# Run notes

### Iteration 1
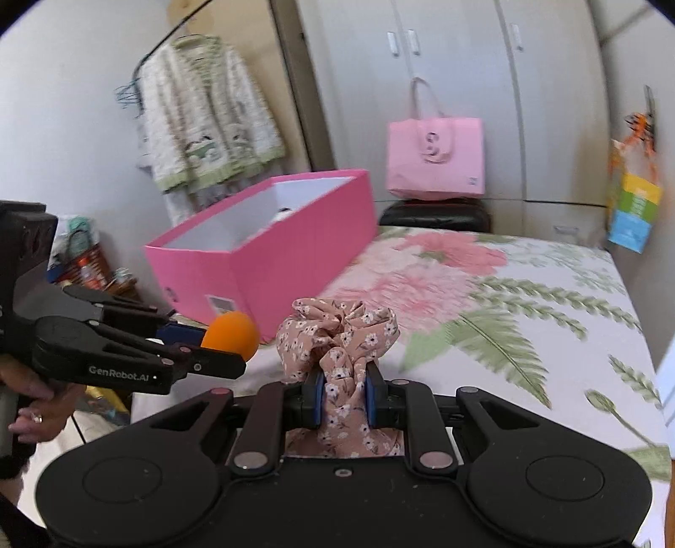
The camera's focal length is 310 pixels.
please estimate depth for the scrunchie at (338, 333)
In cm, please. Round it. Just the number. 14
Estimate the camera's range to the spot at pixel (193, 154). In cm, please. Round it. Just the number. 95

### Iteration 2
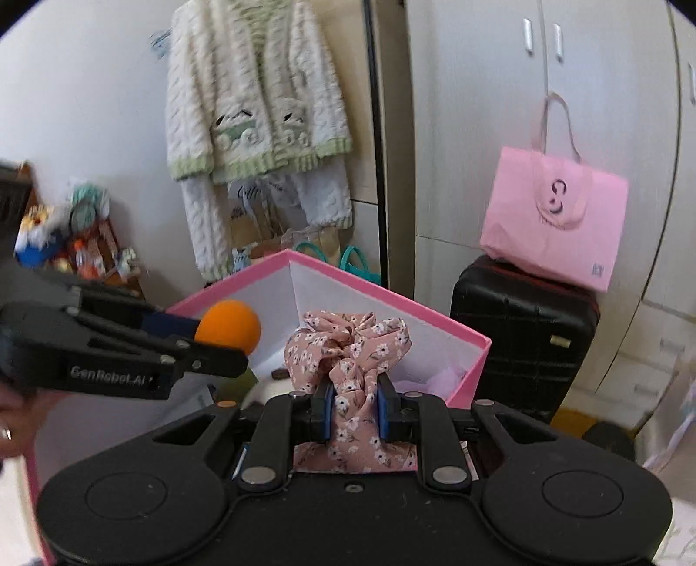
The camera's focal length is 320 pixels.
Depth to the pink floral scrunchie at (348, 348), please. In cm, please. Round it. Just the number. 14
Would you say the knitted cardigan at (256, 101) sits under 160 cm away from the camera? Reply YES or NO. YES
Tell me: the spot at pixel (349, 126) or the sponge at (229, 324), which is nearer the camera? sponge at (229, 324)
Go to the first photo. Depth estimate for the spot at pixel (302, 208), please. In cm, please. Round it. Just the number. 33
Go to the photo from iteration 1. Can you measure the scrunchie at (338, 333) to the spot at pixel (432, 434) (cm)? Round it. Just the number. 8
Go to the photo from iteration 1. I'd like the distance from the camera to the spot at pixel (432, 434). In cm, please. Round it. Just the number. 7
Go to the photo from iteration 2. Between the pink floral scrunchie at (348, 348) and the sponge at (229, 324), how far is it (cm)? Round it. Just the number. 9
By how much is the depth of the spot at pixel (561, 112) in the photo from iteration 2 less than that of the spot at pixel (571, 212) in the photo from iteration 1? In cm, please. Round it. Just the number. 36
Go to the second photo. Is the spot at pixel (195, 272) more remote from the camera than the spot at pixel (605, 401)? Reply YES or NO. YES
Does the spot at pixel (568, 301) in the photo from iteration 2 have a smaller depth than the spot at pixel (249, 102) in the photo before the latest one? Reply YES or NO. YES
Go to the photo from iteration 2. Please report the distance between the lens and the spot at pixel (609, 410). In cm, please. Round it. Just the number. 81
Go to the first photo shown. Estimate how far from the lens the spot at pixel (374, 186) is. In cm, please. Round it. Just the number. 114
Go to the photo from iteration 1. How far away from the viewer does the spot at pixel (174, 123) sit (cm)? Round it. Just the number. 87
